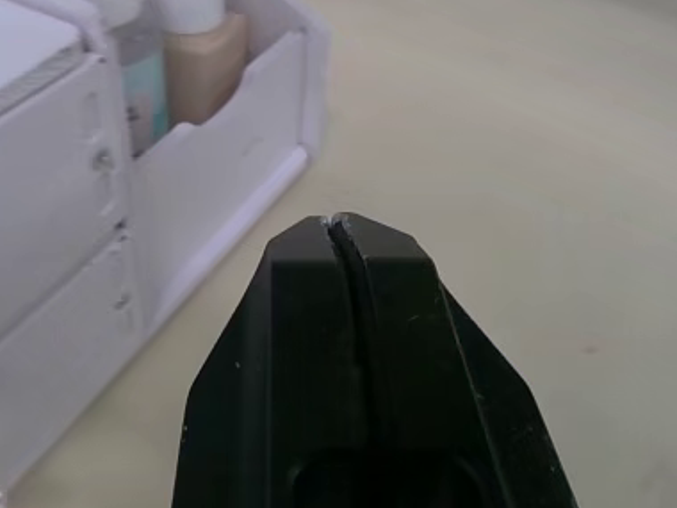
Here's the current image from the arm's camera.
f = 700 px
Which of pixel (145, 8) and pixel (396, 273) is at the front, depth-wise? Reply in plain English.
Closer: pixel (396, 273)
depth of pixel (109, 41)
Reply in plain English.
Its depth is about 152 millimeters.
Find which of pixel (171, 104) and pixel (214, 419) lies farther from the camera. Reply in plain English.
Farther: pixel (171, 104)
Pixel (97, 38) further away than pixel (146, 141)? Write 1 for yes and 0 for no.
0
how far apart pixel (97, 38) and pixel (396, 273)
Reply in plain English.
It comes to 106 millimeters.
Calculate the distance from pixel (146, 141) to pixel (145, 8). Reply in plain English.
approx 43 millimeters
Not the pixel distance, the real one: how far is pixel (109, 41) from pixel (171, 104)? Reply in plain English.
Approximately 91 millimeters.
